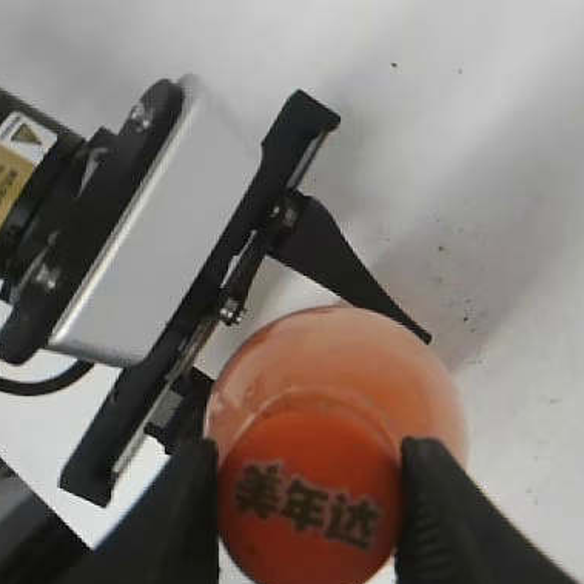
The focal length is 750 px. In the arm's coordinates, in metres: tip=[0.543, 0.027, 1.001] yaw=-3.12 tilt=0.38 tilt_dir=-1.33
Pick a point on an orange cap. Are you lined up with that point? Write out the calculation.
Orange cap: pixel (307, 516)
Spot straight below the gripper: (311, 500)
Error right in the picture ≈ 0.000 m
Error up in the picture ≈ -0.001 m
Picture right, in the arm's axes = (cos(yaw), sin(yaw)) = (cos(-3.12), sin(-3.12)) = (-1.000, -0.022)
Picture up, in the arm's axes = (-sin(yaw), cos(yaw)) = (0.022, -1.000)
Move = error right · picture right + error up · picture up = 0.000 · (-1.000, -0.022) + (-0.001) · (0.022, -1.000) = (0.000, 0.001) m
Goal = tip + move = (0.543, 0.027) + (0.000, 0.001) = (0.543, 0.028) m
Length of the move = √(0.000² + 0.001²) = 0.001 m
Lined up (within 0.02 m)? 0.001 < 0.02, so yes
